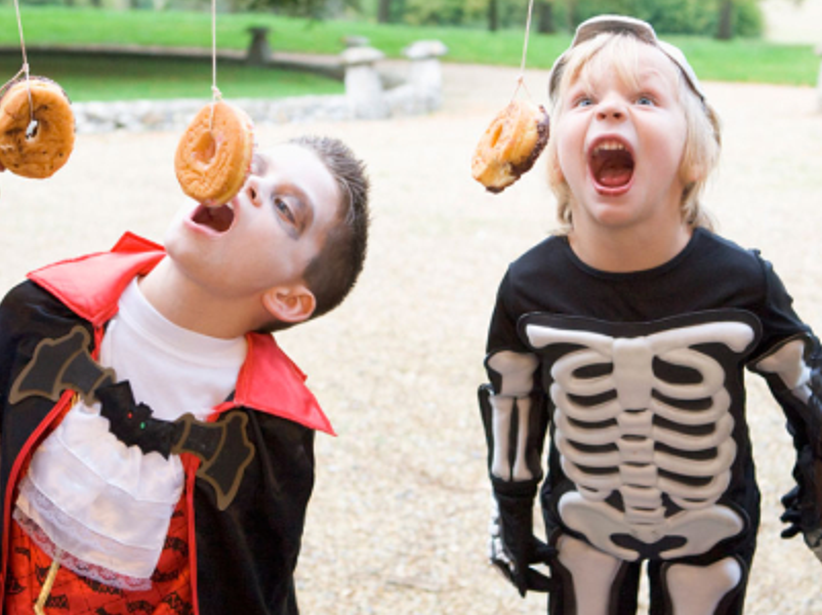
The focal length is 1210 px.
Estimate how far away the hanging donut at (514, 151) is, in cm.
216.4
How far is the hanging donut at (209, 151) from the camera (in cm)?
192.3
